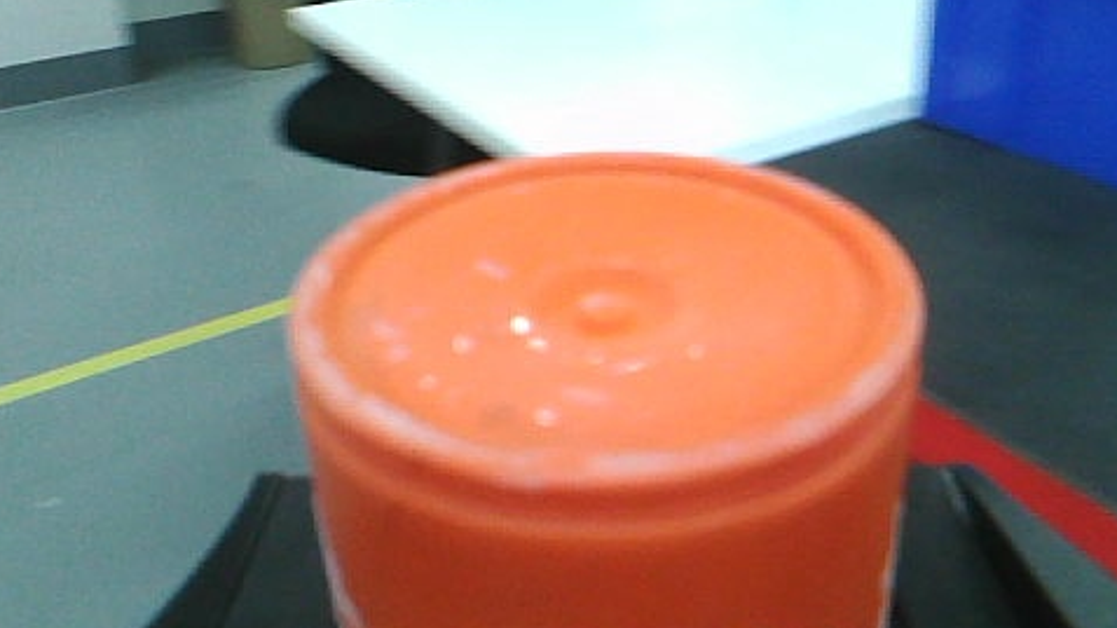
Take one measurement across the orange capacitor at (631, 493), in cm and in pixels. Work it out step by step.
Real span ~ 4.1 cm
Endpoints: (312, 493), (905, 493)
Apparent span = 905 - 312 = 593 px
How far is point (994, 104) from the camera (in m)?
0.896
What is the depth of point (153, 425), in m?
2.077
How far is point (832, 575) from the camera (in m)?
0.073
